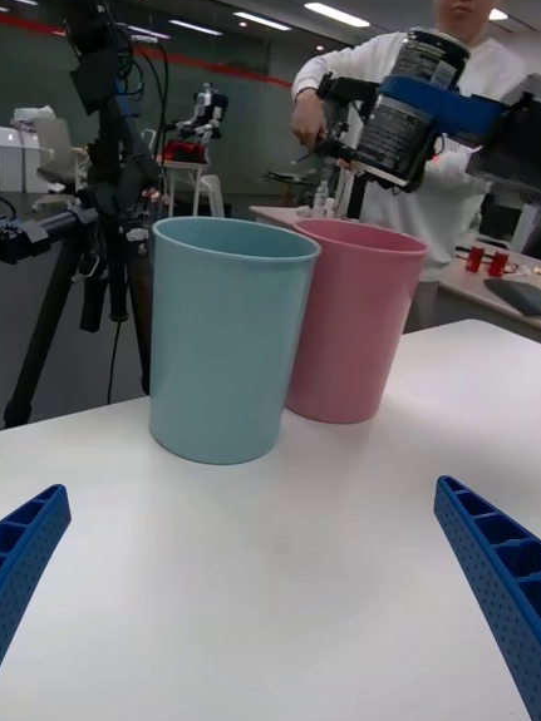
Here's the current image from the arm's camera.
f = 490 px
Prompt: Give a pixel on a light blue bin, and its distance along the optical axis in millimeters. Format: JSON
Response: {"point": [227, 341], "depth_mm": 421}

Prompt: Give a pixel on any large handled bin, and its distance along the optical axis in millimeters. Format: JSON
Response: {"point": null, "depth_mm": null}

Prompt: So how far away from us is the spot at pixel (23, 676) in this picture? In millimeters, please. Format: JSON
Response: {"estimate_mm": 278}

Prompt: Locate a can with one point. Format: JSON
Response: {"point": [404, 128]}

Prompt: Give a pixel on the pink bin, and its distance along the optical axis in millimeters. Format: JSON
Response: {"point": [352, 324], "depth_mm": 535}

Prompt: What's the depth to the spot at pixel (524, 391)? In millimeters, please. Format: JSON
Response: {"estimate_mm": 781}

